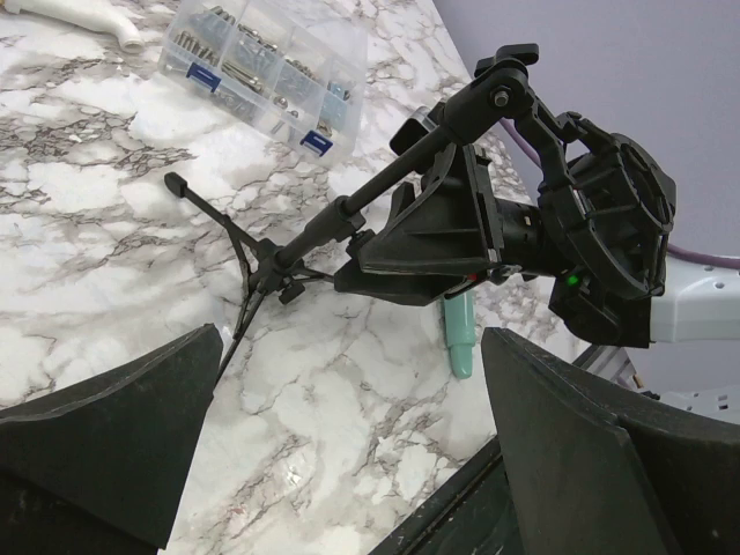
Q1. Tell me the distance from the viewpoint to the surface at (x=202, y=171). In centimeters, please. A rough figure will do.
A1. 40 cm

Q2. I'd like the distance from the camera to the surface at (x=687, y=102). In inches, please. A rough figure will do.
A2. 25 in

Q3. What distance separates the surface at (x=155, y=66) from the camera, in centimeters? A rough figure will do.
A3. 41 cm

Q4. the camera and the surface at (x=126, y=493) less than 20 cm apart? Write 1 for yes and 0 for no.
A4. 1

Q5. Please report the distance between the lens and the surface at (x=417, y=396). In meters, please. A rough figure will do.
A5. 0.47 m

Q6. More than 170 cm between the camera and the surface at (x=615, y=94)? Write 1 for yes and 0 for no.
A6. 0

